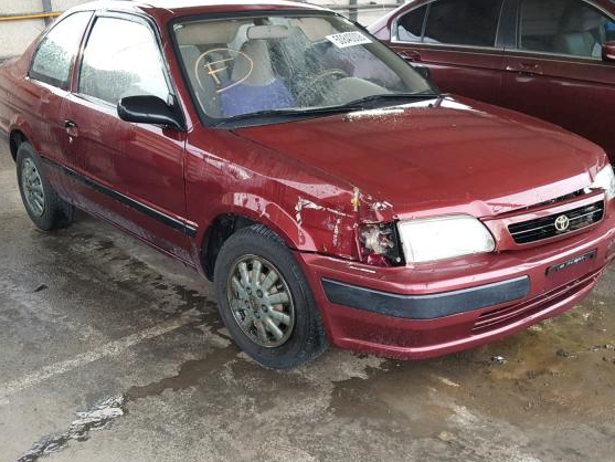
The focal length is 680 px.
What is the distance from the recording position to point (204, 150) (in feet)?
9.36

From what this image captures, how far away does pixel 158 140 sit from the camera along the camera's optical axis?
3.10m

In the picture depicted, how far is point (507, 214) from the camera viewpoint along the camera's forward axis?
244cm

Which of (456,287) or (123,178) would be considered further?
(123,178)

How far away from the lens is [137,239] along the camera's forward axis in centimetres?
361

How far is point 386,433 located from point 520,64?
3473mm

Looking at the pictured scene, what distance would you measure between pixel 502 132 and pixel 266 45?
1.20m

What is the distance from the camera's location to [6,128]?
4.63 metres

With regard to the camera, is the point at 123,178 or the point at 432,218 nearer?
the point at 432,218

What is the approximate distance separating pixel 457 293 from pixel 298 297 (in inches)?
24.1

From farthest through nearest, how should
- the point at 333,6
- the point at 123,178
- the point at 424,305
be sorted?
the point at 333,6, the point at 123,178, the point at 424,305

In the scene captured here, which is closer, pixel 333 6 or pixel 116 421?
pixel 116 421

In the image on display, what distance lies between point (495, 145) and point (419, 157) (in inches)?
15.4

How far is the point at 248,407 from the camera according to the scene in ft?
8.74

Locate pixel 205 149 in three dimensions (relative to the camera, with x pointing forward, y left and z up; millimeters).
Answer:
(2847, 427, 341)

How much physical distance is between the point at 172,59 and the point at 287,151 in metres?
0.83

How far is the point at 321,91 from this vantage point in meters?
3.22

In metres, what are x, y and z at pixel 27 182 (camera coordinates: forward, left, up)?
(4.59, 1.90, 0.32)

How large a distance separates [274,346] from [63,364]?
3.16 ft

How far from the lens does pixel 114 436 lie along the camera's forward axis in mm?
2504

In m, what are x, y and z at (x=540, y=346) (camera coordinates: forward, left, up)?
(3.05, -1.05, -0.52)

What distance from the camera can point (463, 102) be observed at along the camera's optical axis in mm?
3470

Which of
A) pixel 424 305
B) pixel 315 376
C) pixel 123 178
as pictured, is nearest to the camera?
pixel 424 305
